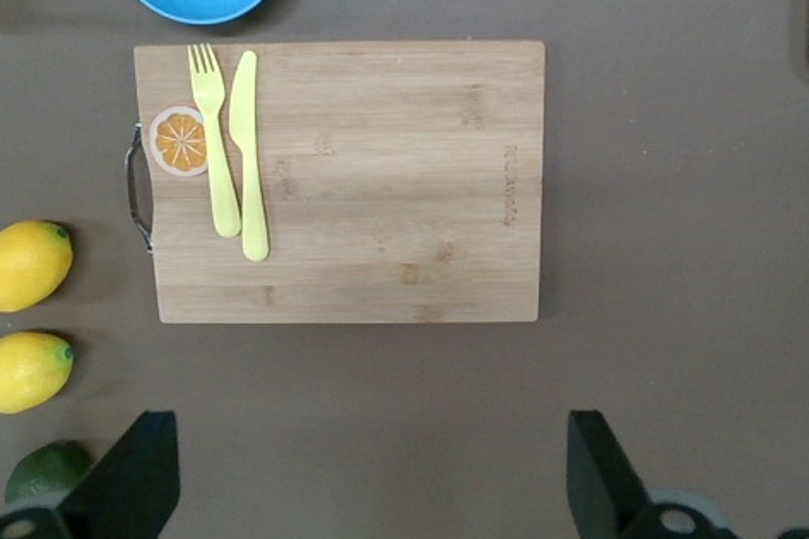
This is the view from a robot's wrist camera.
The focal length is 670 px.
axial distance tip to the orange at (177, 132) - 38 centimeters.
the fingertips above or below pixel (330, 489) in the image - Above.
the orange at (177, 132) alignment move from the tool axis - Left by 18 centimeters, then up by 6 centimeters.
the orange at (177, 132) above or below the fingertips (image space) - Above.
